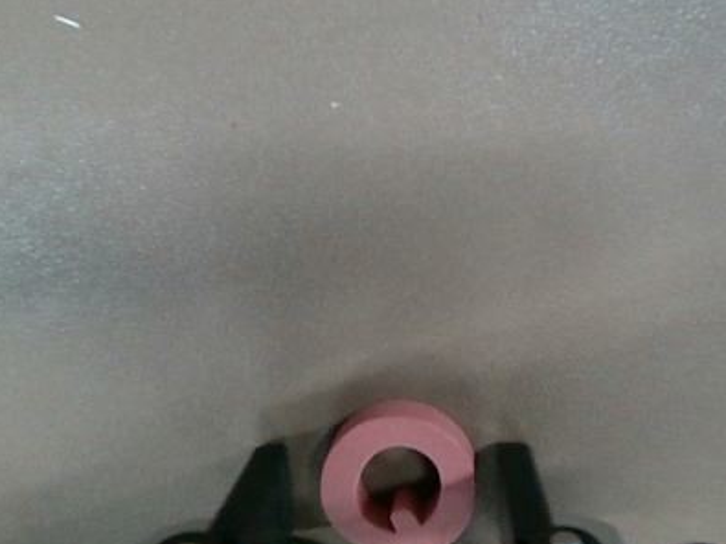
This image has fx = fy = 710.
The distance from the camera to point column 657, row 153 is 13.6 centimetres.
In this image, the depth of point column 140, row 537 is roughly 16.9 centimetres.
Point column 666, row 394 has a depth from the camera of 14.6 centimetres.
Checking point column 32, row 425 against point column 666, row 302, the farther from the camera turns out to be point column 32, row 425.
